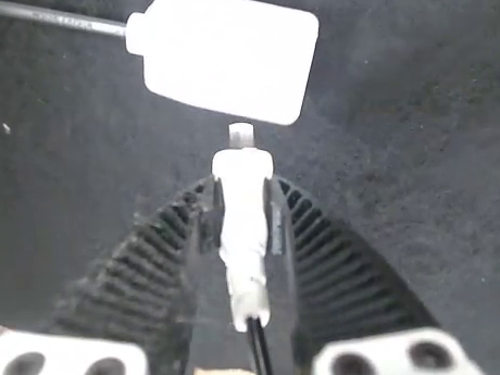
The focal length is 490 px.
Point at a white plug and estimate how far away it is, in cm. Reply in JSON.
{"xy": [242, 211], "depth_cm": 12.4}
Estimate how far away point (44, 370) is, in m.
0.07
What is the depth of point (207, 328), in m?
0.24
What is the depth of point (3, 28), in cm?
16.2
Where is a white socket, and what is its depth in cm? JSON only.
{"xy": [226, 55], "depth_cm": 14.0}
